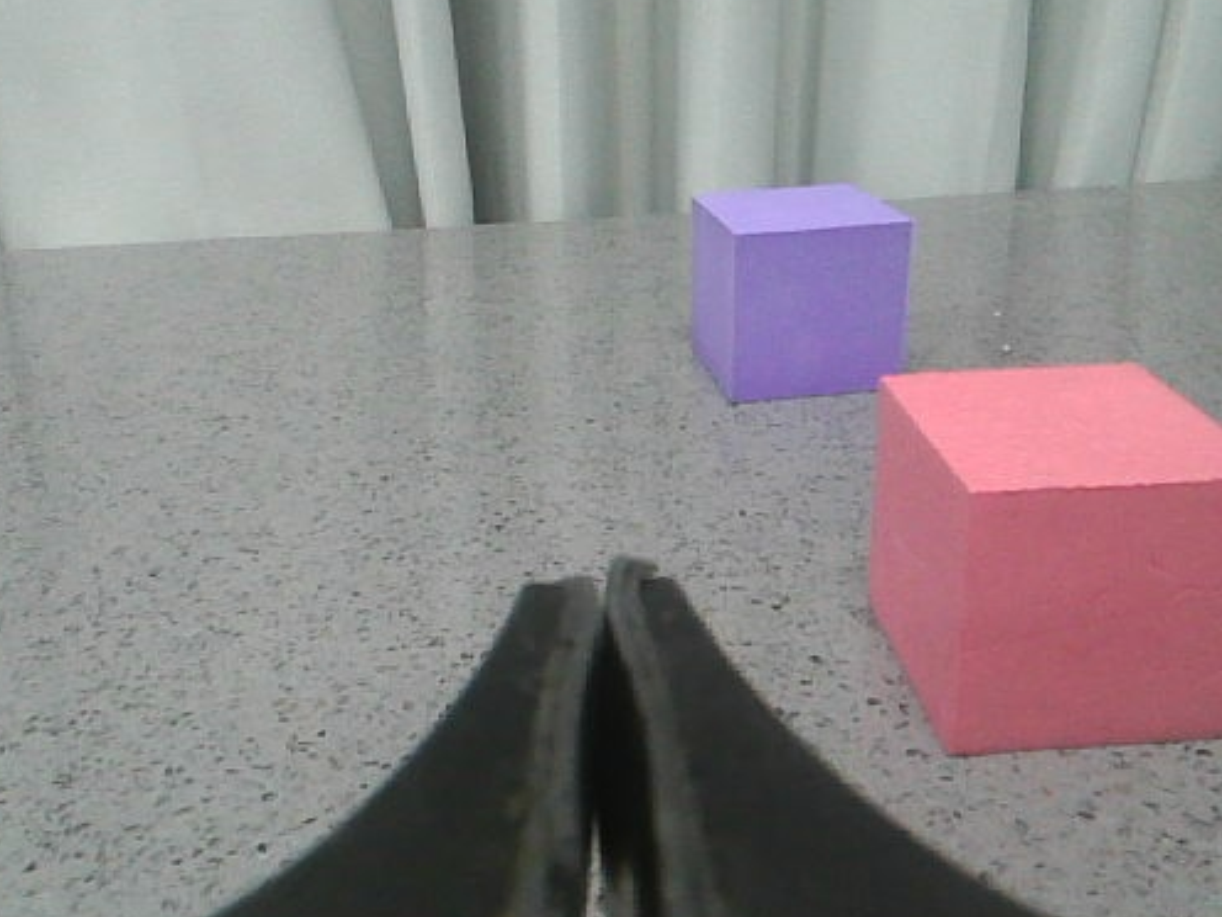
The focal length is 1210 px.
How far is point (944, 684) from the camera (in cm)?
24.2
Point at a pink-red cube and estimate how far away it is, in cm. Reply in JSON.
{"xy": [1068, 553], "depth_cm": 22.6}
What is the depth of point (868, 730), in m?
0.249
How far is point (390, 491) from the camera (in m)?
0.356
